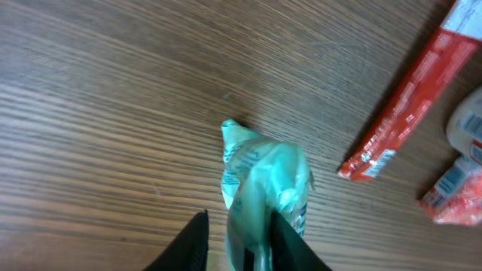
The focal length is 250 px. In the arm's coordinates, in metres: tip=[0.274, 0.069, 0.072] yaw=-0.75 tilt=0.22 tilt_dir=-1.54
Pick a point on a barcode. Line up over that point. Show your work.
Barcode: pixel (377, 166)
Going straight down, the gripper lands at: (238, 224)
Error right in the picture ≈ 0.123 m
Error up in the picture ≈ -0.047 m, after correcting for the viewing angle (in raw pixels, the point is above the landing spot)
Picture right, in the arm's axes = (cos(yaw), sin(yaw)) = (cos(-0.75), sin(-0.75)) = (0.732, -0.682)
Picture up, in the arm's axes = (-sin(yaw), cos(yaw)) = (0.682, 0.732)
Move = error right × picture right + error up × picture up = 0.123 × (0.732, -0.682) + (-0.047) × (0.682, 0.732) = (0.058, -0.118) m
New position = tip + move = (0.274, 0.069) + (0.058, -0.118) = (0.332, -0.049) m
Length of the move = √(0.058² + (-0.118)²) = 0.131 m
Lined up before the move (within 0.02 m)? 0.131 ≥ 0.02, so no
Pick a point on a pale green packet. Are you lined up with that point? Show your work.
Pale green packet: pixel (266, 179)
Going straight down, the gripper lands at: (238, 224)
Error right in the picture ≈ 0.011 m
Error up in the picture ≈ 0.020 m
Picture right, in the arm's axes = (cos(yaw), sin(yaw)) = (cos(-0.75), sin(-0.75)) = (0.732, -0.682)
Picture up, in the arm's axes = (-sin(yaw), cos(yaw)) = (0.682, 0.732)
Move = error right × picture right + error up × picture up = 0.011 × (0.732, -0.682) + 0.020 × (0.682, 0.732) = (0.022, 0.007) m
New position = tip + move = (0.274, 0.069) + (0.022, 0.007) = (0.296, 0.076) m
Length of the move = √(0.022² + 0.007²) = 0.023 m
Lined up (within 0.02 m)? 0.023 ≥ 0.02, so no
